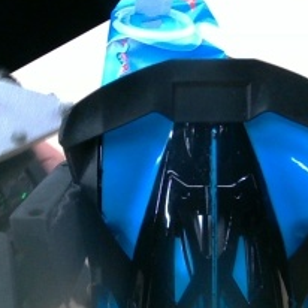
Estimate the camera's range to the glossy black-and-blue toy car at pixel [213, 195].
(1) 5 centimeters
(2) 7 centimeters
(2) 7 centimeters

What's the depth to pixel [195, 275]?
(1) 3 centimeters
(2) 7 centimeters
(2) 7 centimeters

At what distance from the camera does pixel [21, 263] appear?
(1) 5 centimeters
(2) 3 centimeters
(3) 7 centimeters
(3) 7 centimeters

Is pixel [117, 42] at a shallower depth than pixel [126, 280]?
(1) No
(2) Yes
(1) No

Please report the distance between the lens and pixel [226, 301].
(1) 4 centimeters
(2) 7 centimeters
(3) 33 centimeters
(4) 16 centimeters
(2) 7 centimeters

Tell me the distance between the glossy black-and-blue toy car at pixel [213, 195] and pixel [126, 280].
(1) 1 centimeter
(2) 3 centimeters
(2) 3 centimeters

Estimate how far from the lens pixel [69, 256] is.
(1) 3 centimeters
(2) 5 centimeters
(3) 2 centimeters
(4) 7 centimeters
(4) 7 centimeters

How far is pixel [105, 231] from me, looking through this camera?
(1) 7 centimeters
(2) 5 centimeters
(1) 7 centimeters

